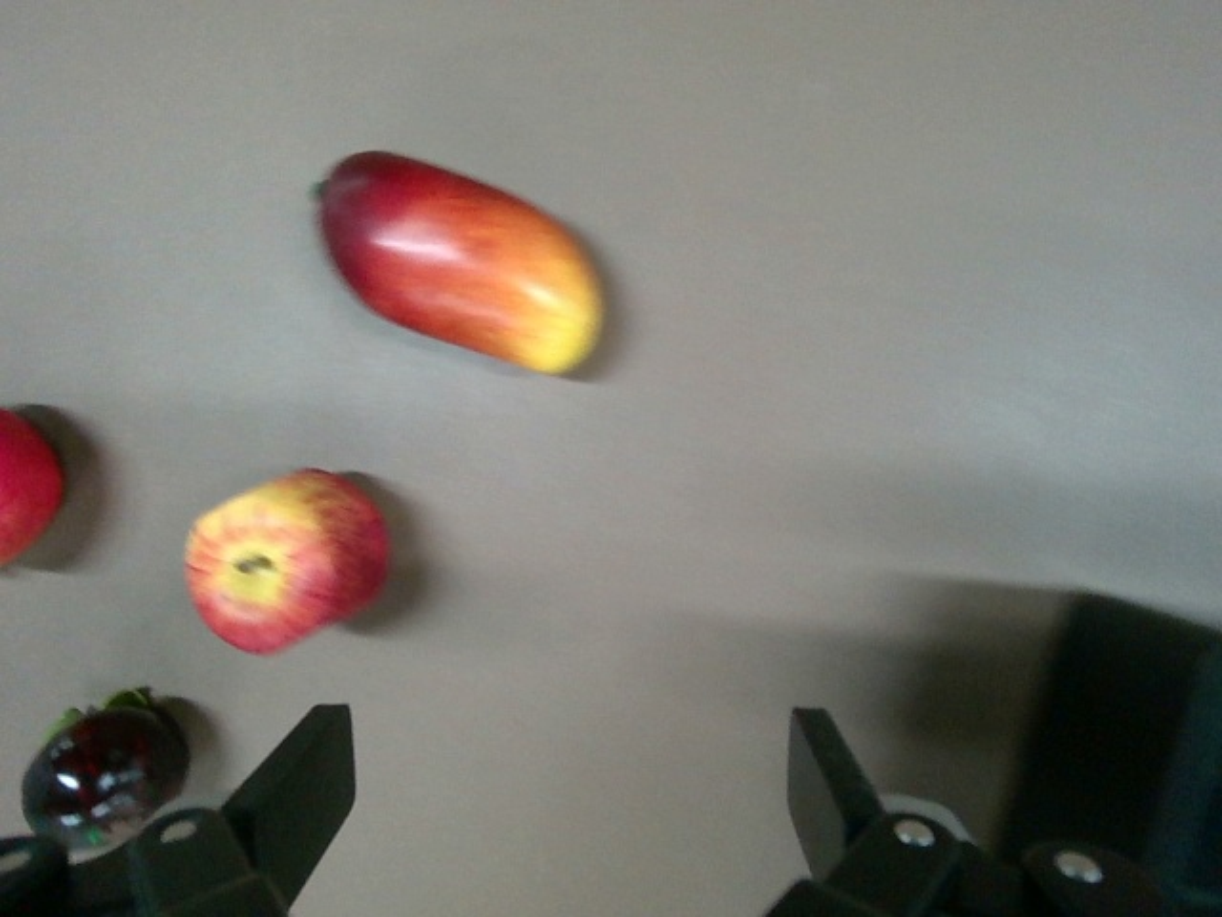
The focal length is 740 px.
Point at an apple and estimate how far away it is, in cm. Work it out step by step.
Position in the image: (281, 562)
Endpoints: (255, 488), (320, 627)
Size in pixels = √((320 − 255)² + (627 − 488)²) = 153 px
Real size ≈ 5.8 cm
Distance = focal length × real size / size in pixels = 740 × 5.8 / 153 = 28.1 cm
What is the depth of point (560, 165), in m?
0.317
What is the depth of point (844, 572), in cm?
31.5
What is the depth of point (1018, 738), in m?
0.311
